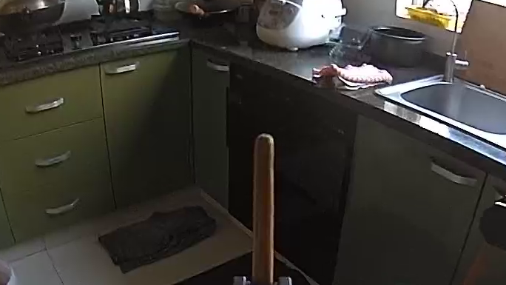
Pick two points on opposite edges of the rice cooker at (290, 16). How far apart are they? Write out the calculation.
True span ≈ 29.7 cm
Edge pixels: (260, 10), (339, 27)
Span in the image = sqrt((339 - 260)^2 + (27 - 10)^2) = 81 px
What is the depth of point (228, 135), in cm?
173.9
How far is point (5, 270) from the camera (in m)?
1.400
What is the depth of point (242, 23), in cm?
193.1
